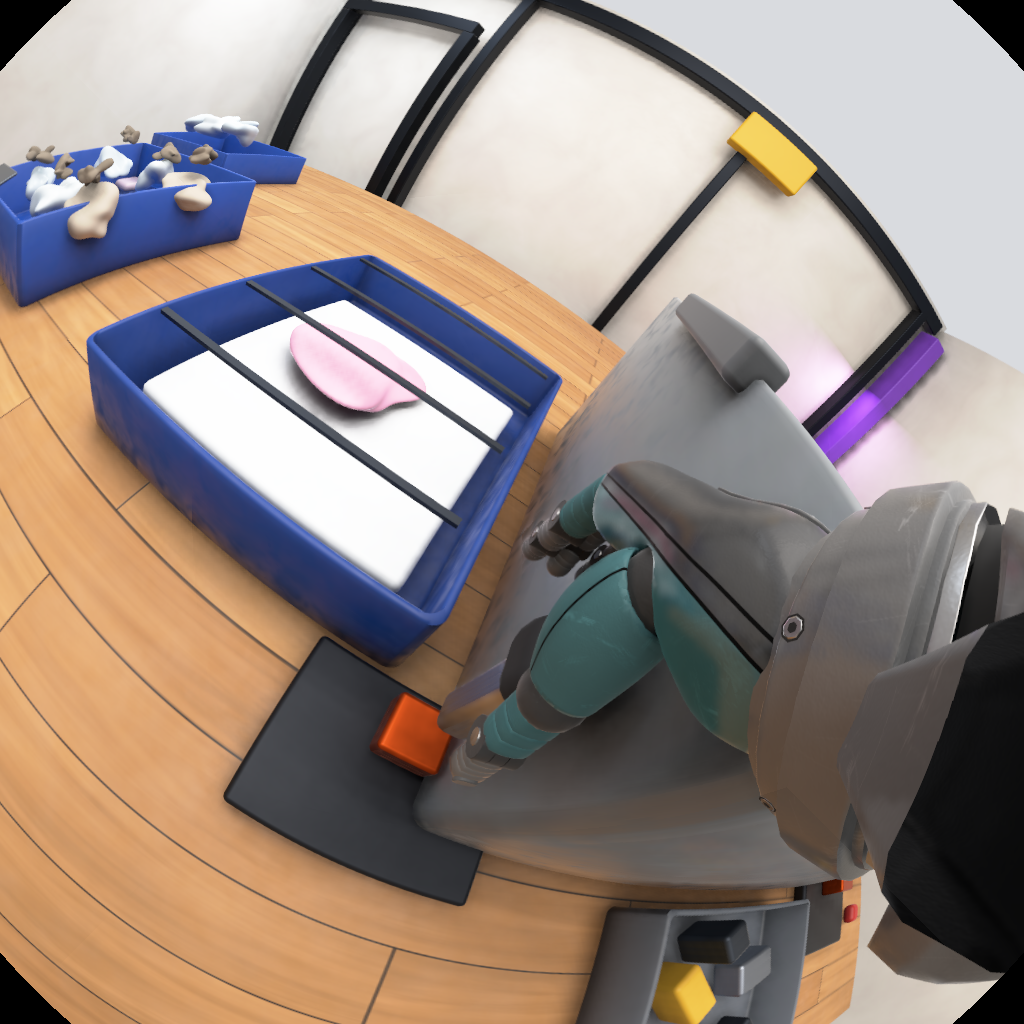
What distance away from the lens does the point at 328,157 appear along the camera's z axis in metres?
1.633

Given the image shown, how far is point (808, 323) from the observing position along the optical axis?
1604mm

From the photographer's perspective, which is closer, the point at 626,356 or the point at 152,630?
the point at 152,630

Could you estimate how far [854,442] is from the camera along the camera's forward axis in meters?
1.694

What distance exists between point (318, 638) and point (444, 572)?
0.503 feet

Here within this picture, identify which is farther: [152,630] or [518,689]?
[152,630]

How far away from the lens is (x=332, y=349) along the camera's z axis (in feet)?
1.538

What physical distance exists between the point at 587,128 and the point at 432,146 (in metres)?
0.816

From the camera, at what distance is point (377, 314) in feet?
2.472

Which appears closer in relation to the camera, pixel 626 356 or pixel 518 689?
pixel 518 689

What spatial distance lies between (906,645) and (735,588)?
0.033 m

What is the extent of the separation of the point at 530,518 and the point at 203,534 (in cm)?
41.4

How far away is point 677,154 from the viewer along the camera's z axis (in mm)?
1316

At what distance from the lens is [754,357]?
0.212 metres

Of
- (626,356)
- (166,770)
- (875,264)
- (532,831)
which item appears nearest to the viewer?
(532,831)

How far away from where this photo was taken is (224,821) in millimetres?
195

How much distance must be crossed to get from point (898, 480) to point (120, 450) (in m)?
2.537

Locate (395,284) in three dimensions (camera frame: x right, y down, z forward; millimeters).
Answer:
(-234, -456, 707)

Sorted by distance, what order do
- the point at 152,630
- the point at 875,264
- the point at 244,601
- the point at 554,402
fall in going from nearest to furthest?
the point at 152,630, the point at 244,601, the point at 554,402, the point at 875,264

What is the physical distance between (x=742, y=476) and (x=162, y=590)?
458 millimetres

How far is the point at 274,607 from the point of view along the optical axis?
1.104 ft

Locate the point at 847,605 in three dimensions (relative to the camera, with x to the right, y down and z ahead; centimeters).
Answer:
(3.9, 1.1, 3.5)

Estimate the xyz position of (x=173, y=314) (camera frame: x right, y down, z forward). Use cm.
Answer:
(-36.9, -21.6, 29.8)
